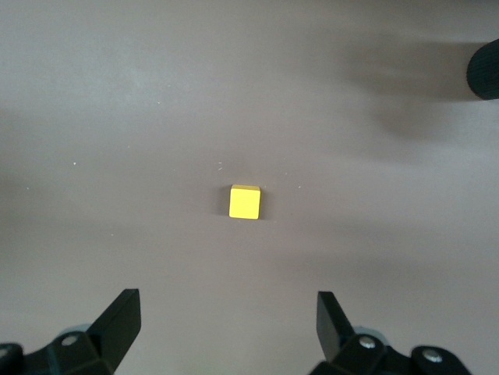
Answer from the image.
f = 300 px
Q1. Width of the yellow block please. Use m. Format: JSON
A1. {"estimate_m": 0.049}

